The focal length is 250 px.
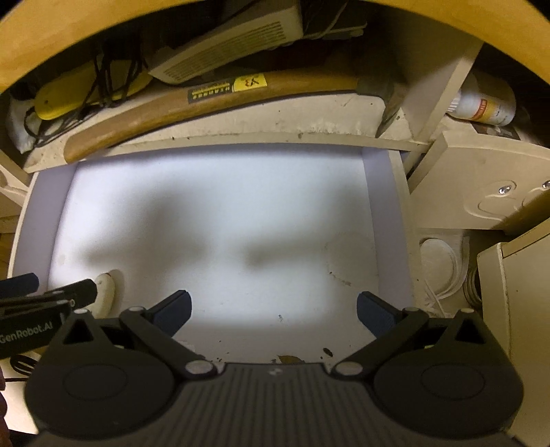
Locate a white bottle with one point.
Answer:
(485, 107)

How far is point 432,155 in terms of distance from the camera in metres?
0.166

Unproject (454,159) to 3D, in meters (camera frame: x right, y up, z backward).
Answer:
(0.139, 0.056, -0.154)

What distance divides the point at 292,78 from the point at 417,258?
0.172 meters

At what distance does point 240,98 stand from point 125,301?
0.226 meters

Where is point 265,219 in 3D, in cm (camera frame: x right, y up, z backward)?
(-0.7, 1.2, -25.5)

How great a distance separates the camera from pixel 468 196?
20.1 centimetres

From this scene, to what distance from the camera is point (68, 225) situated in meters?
0.262

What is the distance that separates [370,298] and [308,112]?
0.501 ft

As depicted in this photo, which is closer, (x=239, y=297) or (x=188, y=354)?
(x=188, y=354)

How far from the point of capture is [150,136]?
0.192 m

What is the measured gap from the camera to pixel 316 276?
23.4 cm

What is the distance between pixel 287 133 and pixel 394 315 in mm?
152

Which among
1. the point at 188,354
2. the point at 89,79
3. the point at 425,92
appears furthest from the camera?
the point at 89,79

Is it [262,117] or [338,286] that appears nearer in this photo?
[262,117]

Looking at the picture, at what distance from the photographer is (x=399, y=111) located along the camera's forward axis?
0.633 ft

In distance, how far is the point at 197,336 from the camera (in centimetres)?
21.8

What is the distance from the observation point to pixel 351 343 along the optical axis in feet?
0.694
